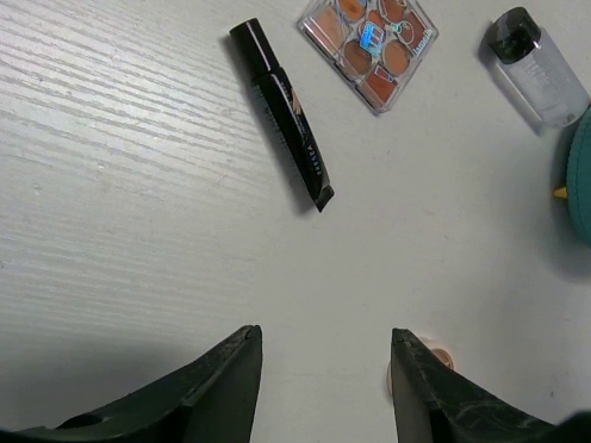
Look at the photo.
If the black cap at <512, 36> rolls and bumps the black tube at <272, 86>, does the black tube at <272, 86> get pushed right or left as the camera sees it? left
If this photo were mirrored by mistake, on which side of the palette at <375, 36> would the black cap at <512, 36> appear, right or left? left
